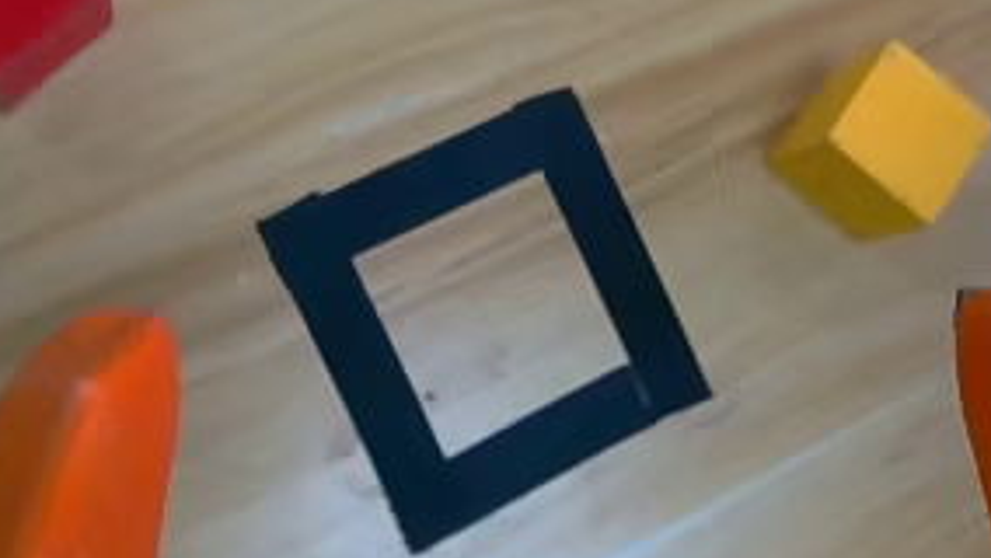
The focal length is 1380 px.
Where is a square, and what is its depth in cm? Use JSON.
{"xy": [437, 489], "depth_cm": 38.7}
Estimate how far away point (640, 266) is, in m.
0.41
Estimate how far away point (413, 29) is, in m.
0.40
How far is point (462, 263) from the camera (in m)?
0.40
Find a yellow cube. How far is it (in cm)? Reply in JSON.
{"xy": [881, 155], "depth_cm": 38.9}
